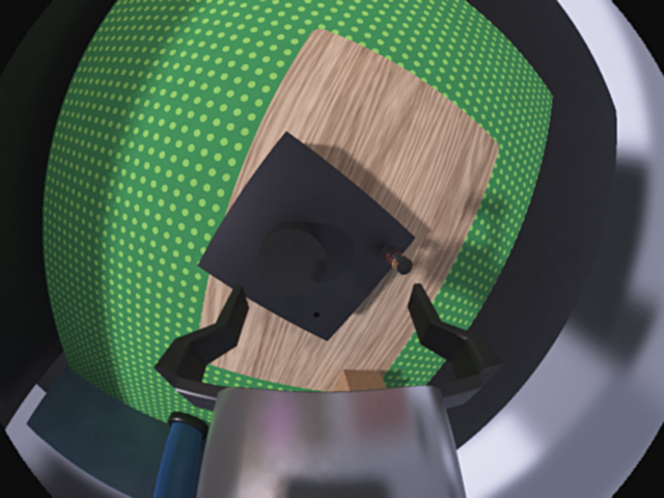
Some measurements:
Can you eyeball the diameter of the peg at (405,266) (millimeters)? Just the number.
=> 14
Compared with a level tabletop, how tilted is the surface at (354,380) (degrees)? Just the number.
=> 90
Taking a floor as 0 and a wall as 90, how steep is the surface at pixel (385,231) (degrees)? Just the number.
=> 0
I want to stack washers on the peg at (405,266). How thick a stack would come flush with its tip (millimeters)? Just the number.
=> 36
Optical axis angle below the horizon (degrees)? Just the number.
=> 70
